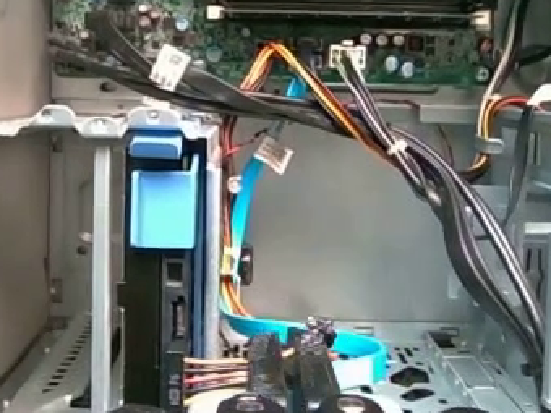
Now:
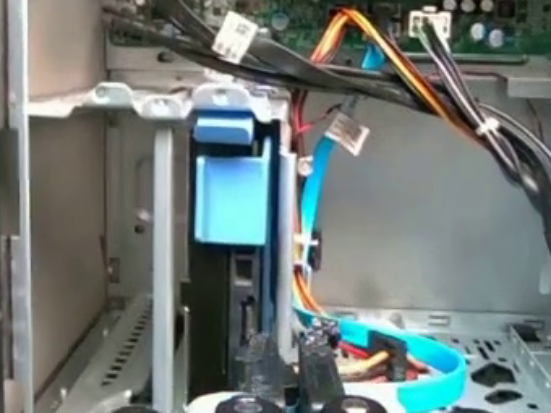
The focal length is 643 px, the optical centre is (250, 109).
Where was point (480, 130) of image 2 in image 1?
[391, 150]
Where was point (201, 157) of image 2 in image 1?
[136, 171]
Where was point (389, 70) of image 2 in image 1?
[311, 97]
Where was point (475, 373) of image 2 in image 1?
[394, 375]
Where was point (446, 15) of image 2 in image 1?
[362, 48]
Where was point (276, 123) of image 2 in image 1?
[203, 141]
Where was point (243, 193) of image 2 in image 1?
[173, 202]
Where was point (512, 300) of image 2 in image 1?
[429, 310]
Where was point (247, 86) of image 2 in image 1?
[182, 112]
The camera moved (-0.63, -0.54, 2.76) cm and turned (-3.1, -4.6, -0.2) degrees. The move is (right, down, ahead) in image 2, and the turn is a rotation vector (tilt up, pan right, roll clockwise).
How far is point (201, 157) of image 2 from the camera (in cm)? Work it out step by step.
In image 1: (136, 171)
Lens distortion: small
With the camera's turn undone = (136, 171) rotated by (3.1, 4.6, 0.2) degrees = (189, 135)
Disparity in y = 135 - 157 = -22 px
Pixels from centre = 135 - 109 = 26 px
Depth = (focal length * move down - pixels from centre * move ahead) / disparity = (643 * (-0.54) - 26 * 2.76) / (-22) = (-347.22 - 71.76) / (-22) = -418.98 / (-22) = 19.0 cm
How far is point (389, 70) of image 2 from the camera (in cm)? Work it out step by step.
In image 1: (311, 97)
Lens distortion: small
With the camera's turn undone = (311, 97) rotated by (3.1, 4.6, 0.2) degrees = (364, 62)
Disparity in x = 364 - 389 = -25 px
Pixels from centre = 364 - 250 = 114 px
Depth = (focal length * move right - pixels from centre * move ahead) / disparity = (643 * (-0.63) - 114 * 2.76) / (-25) = (-405.09 - 314.64) / (-25) = -719.73 / (-25) = 28.8 cm
